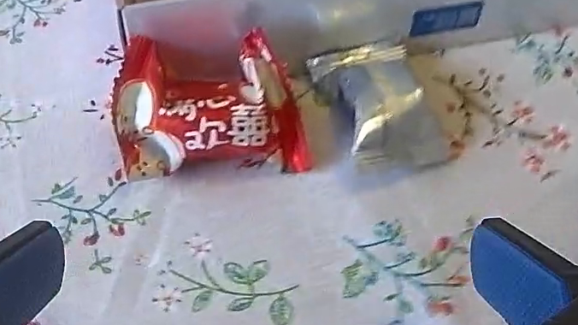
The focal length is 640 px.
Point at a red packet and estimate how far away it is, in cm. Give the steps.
Pixel: (170, 124)
Endpoints: (113, 111), (293, 99)
Apparent size = √((293 - 113)² + (111 - 99)²) = 180 px
Real size ≈ 6.1 cm
Distance = focal length · real size / apparent size = 640 · 6.1 / 180 = 21.7 cm
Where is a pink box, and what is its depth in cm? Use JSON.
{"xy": [436, 4], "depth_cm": 24.0}
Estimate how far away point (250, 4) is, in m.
0.221
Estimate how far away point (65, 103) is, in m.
0.251
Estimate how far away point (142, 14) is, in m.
0.214
